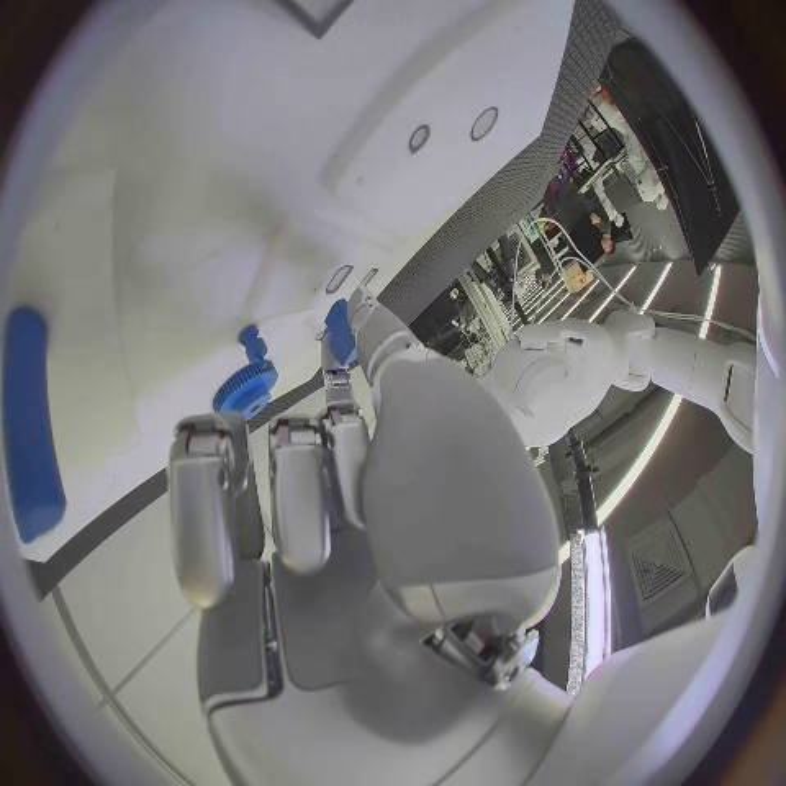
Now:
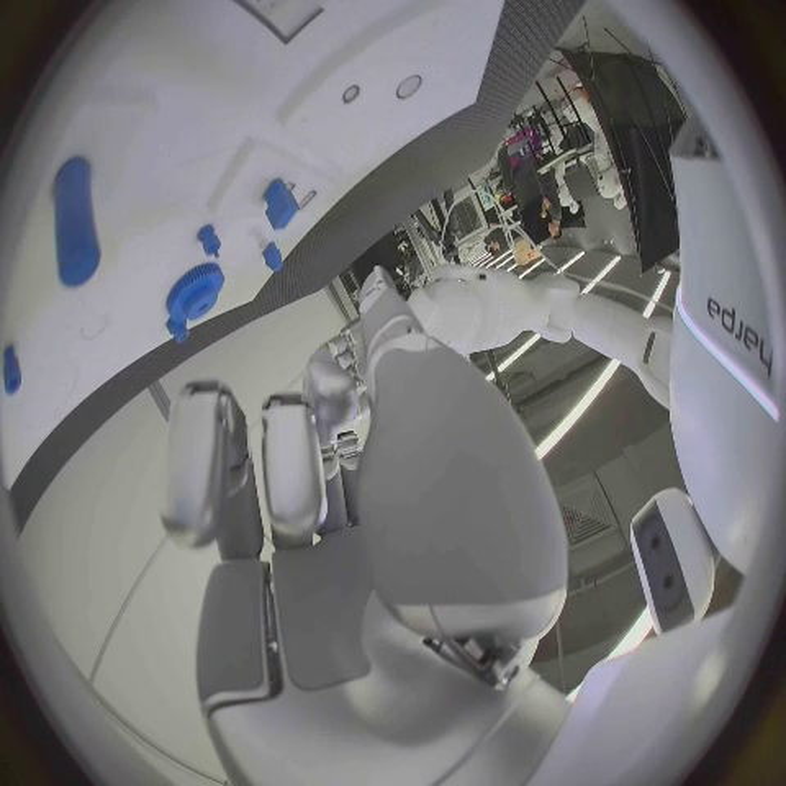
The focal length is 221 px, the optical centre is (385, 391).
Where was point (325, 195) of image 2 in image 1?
[386, 270]
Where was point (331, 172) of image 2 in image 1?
[394, 243]
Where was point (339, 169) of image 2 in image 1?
[403, 238]
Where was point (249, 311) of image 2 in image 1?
[308, 388]
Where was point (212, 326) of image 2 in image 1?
[268, 408]
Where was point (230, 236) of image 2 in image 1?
[278, 335]
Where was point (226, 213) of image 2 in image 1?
[271, 311]
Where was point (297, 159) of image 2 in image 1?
[353, 235]
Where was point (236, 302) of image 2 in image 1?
[294, 385]
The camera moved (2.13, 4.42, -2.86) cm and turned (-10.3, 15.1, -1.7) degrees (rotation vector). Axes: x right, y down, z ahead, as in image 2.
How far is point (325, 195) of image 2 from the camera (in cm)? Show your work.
Same point in image 1: (386, 270)
Lens distortion: too large to triangulate
Depth by eye ~ 19.6 cm
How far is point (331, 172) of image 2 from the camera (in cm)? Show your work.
Same point in image 1: (394, 243)
Lens distortion: too large to triangulate
Depth by eye ~ 16.3 cm
